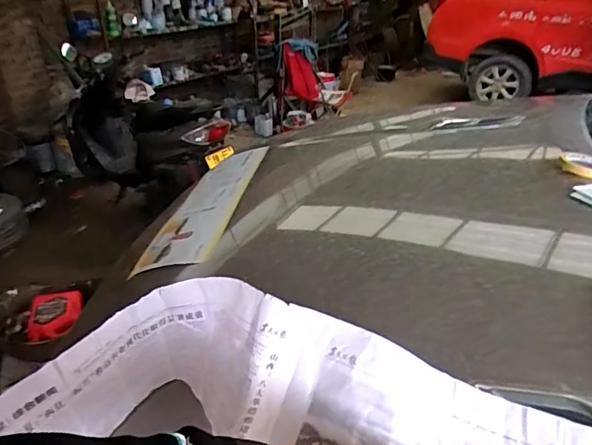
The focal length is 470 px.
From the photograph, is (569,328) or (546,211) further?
(546,211)

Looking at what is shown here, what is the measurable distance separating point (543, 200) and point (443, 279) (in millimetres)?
297

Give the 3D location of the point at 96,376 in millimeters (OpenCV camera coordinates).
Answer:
(-203, 157, 464)

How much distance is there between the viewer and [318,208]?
6.870 feet

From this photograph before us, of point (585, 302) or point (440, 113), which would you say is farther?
point (440, 113)

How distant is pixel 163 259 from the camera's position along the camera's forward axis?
2.791ft

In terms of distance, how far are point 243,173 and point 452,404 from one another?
2.656 feet

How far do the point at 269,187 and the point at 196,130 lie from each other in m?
0.839

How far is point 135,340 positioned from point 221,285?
4.39 inches

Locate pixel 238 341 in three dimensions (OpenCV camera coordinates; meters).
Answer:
(-0.061, 0.125, 0.491)

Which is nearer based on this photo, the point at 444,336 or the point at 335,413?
the point at 335,413

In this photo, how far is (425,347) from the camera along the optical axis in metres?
0.585

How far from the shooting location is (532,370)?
543 mm

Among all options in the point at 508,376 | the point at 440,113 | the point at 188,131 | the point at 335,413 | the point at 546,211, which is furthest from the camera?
the point at 188,131

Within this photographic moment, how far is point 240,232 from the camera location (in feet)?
5.670

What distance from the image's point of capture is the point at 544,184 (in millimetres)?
888

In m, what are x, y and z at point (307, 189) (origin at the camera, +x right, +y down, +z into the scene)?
(0.046, -0.143, 2.015)

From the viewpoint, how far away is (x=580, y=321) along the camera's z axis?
1.936 ft

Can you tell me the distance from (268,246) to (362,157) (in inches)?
26.93

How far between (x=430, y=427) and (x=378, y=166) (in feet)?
5.623

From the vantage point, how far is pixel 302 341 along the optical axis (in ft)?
1.554

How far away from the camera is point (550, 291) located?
0.639 meters

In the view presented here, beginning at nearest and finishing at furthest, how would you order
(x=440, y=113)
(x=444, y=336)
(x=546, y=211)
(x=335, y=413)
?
(x=335, y=413)
(x=444, y=336)
(x=546, y=211)
(x=440, y=113)
